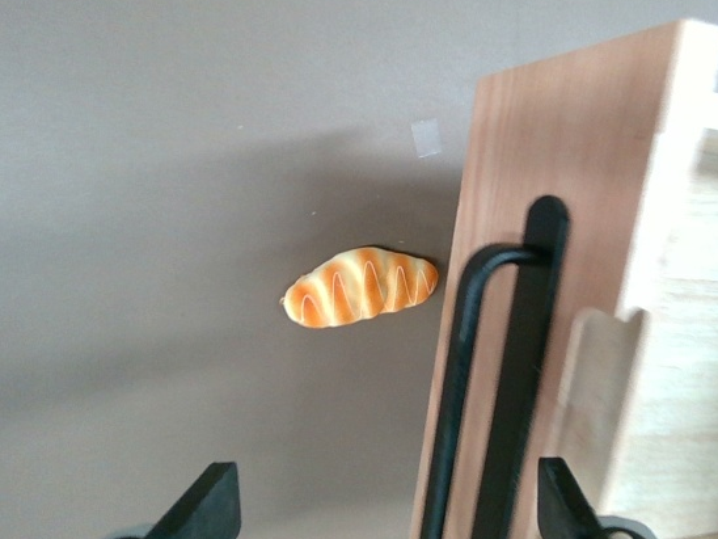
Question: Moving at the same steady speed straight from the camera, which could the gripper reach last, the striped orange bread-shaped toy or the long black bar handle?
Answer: the striped orange bread-shaped toy

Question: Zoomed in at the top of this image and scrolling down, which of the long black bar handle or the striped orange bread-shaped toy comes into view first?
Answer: the striped orange bread-shaped toy

